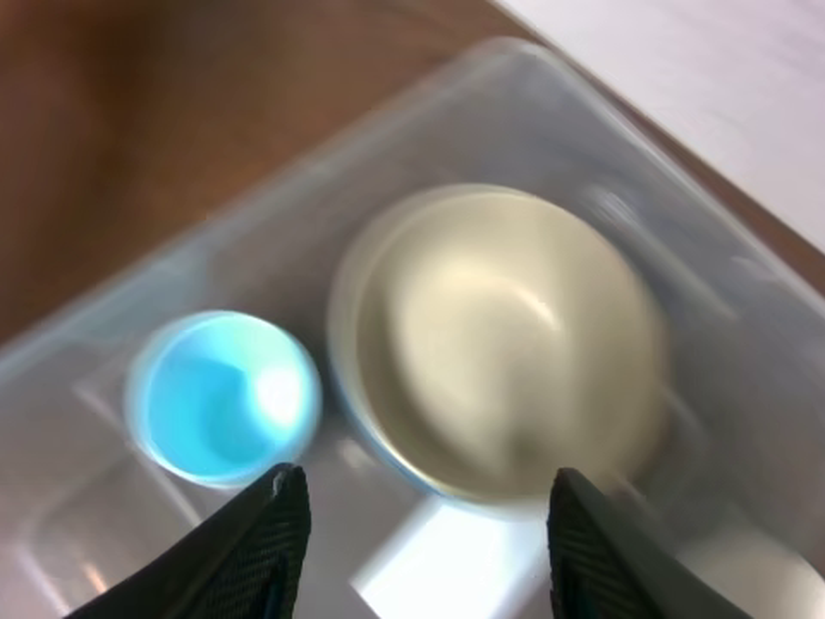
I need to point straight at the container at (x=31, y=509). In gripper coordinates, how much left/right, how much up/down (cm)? 21.5 centimetres left / 15.6 centimetres down
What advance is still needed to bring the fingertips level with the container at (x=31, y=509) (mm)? 156 millimetres
